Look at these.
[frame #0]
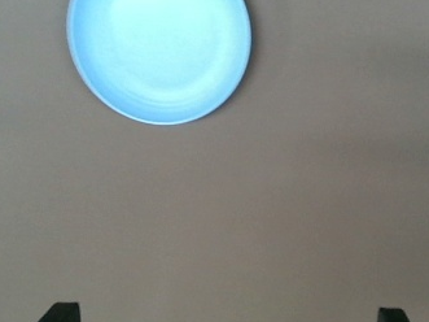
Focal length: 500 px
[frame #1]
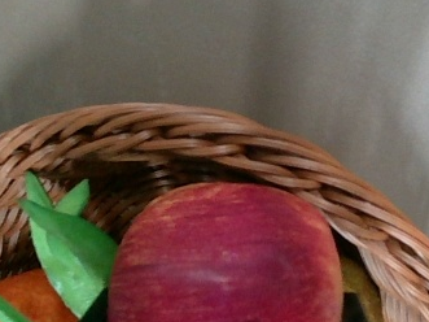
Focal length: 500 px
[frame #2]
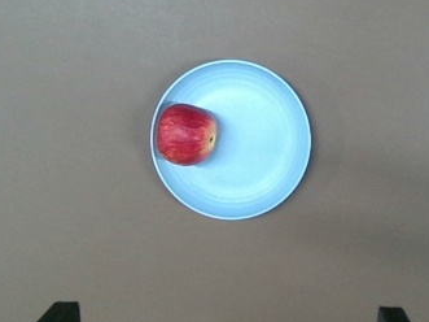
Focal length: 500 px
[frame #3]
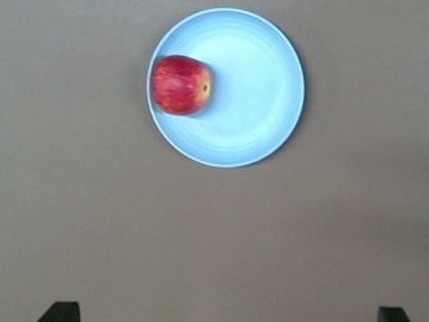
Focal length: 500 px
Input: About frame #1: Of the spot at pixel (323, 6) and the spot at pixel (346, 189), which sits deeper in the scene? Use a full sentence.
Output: Between the spot at pixel (323, 6) and the spot at pixel (346, 189), the greater distance from the camera belongs to the spot at pixel (323, 6).
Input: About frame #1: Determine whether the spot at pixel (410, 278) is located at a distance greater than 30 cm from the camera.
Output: No.
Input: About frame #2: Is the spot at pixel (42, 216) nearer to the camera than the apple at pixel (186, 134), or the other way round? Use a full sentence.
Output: Between the apple at pixel (186, 134) and the spot at pixel (42, 216), the one closer to the camera is the apple at pixel (186, 134).
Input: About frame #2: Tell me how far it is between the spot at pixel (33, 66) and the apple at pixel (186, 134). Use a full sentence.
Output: Measured in 3D, the distance from the spot at pixel (33, 66) to the apple at pixel (186, 134) is 24.1 cm.
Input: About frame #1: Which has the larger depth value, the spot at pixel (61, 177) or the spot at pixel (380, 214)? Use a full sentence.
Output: Comparing the spot at pixel (380, 214) and the spot at pixel (61, 177), the more distant object is the spot at pixel (61, 177).
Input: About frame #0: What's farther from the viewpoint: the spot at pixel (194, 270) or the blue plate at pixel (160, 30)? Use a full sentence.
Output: In terms of distance to the camera, between the spot at pixel (194, 270) and the blue plate at pixel (160, 30) the larger belongs to the spot at pixel (194, 270).
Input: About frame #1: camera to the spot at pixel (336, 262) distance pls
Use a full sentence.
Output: The z-distance from the camera to the spot at pixel (336, 262) is 14.4 cm.
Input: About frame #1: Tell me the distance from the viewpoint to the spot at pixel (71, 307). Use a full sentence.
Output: Along the camera's viewing axis, the spot at pixel (71, 307) is 18.4 cm out.
